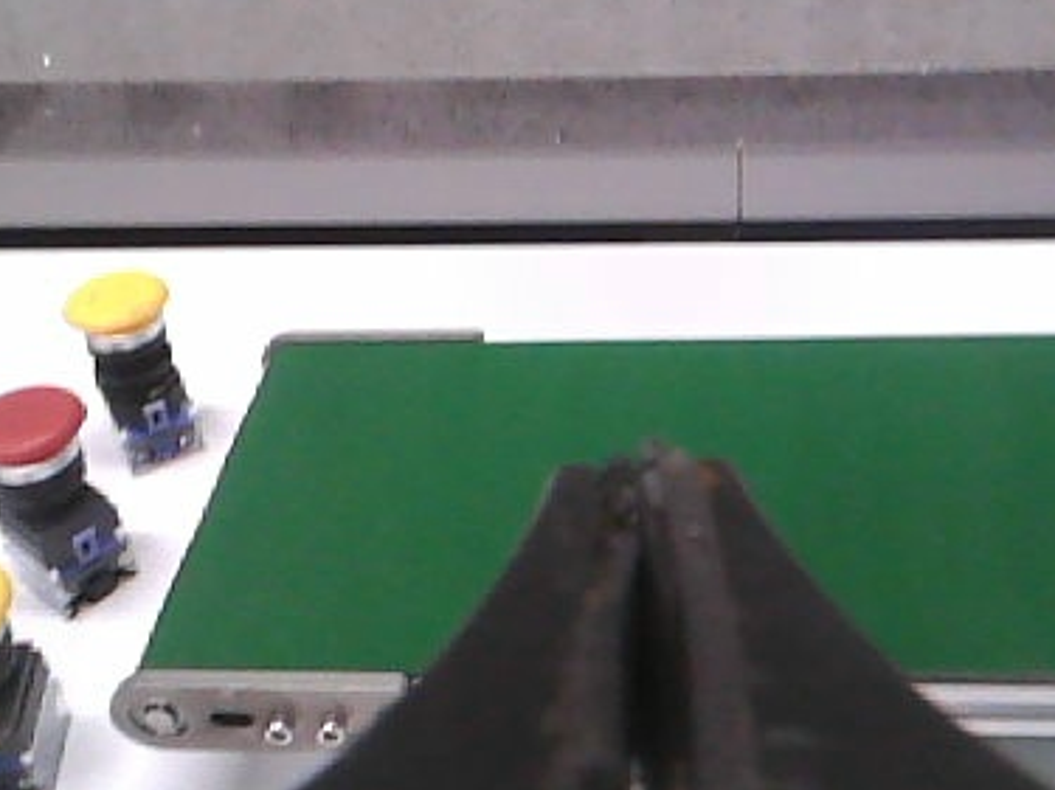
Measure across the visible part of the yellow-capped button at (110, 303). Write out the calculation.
True span ≈ 3.7 cm
Endpoints: (65, 309), (168, 297)
Apparent span = √((168 - 65)² + (309 - 297)²) = 104 px
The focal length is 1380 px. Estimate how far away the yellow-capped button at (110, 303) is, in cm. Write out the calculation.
Depth = focal length × true span / apparent span = 1380 × 3.7 / 104 = 49.1 cm
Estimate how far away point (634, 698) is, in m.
0.10
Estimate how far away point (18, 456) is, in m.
0.44
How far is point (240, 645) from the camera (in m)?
0.38
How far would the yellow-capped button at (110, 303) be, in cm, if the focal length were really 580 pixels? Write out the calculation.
Depth = focal length × true span / apparent span = 580 × 3.7 / 104 = 20.6 cm
